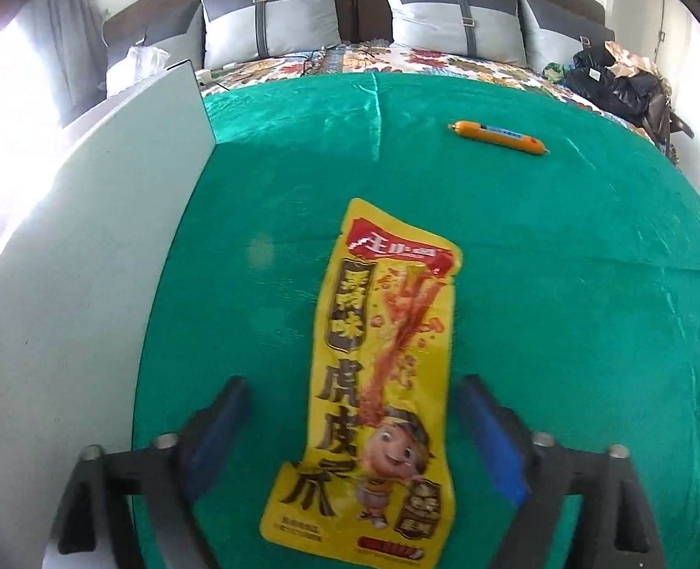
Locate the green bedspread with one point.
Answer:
(564, 267)

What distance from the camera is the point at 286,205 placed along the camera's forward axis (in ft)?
0.614

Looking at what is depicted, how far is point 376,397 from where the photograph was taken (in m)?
0.110

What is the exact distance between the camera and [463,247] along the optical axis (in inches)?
6.24

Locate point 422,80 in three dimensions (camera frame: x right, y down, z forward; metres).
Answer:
(0.103, -0.297, 0.345)

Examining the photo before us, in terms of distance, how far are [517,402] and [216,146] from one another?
1.049 feet

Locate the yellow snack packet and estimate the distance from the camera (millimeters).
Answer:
(373,387), 112 millimeters

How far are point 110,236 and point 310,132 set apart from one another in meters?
0.198

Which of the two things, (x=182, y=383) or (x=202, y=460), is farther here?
(x=182, y=383)

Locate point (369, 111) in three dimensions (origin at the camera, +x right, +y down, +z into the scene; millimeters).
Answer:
(20, -181, 271)

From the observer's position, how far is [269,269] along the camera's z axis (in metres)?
0.157

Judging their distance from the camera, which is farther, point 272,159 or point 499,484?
point 272,159

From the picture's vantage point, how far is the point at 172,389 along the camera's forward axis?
4.69 inches

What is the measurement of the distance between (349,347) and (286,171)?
0.153m

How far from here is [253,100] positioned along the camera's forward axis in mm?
330

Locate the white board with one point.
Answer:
[85,258]

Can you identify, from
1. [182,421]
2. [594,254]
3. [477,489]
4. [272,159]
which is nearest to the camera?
[477,489]

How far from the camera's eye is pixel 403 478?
0.091 m

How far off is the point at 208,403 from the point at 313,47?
3.804ft

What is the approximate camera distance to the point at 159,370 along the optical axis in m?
0.125
